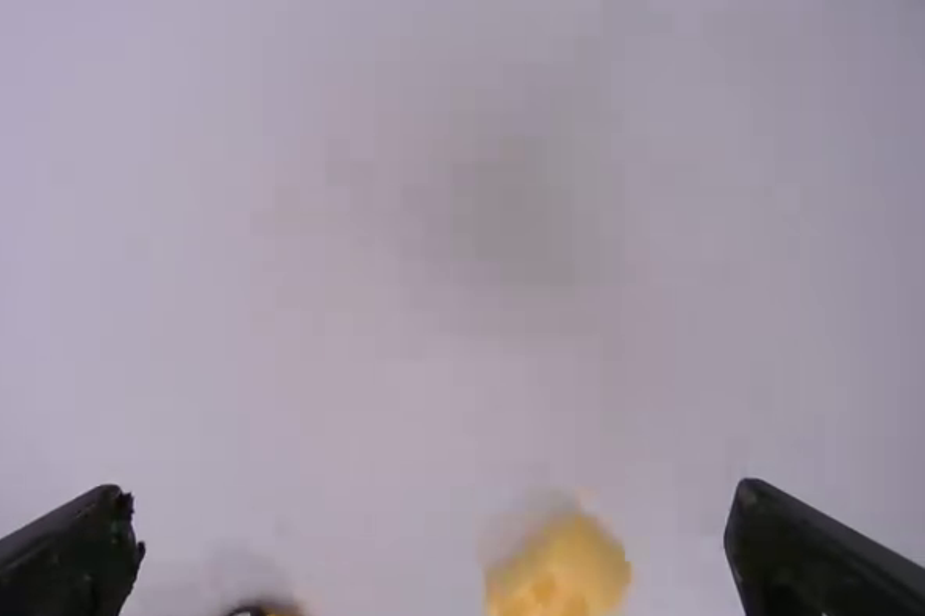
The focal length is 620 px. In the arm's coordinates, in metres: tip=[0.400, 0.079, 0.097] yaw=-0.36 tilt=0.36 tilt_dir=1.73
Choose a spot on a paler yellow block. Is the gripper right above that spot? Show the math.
Paler yellow block: pixel (566, 582)
Where the gripper would land: (498, 339)
Gap right in the image ≈ 0.027 m
Gap up in the image ≈ -0.095 m
Image right, in the arm's axes = (cos(yaw), sin(yaw)) = (cos(-0.36), sin(-0.36)) = (0.936, -0.352)
Image up, in the arm's axes = (-sin(yaw), cos(yaw)) = (0.352, 0.936)
Move = gap right · image right + gap up · image up = 0.027 · (0.936, -0.352) + (-0.095) · (0.352, 0.936) = (-0.008, -0.098) m
New position = tip + move = (0.400, 0.079) + (-0.008, -0.098) = (0.392, -0.019) m
Distance to move = √((-0.008)² + (-0.098)²) = 0.098 m
Lined up (within 0.02 m)? 0.098 ≥ 0.02, so no
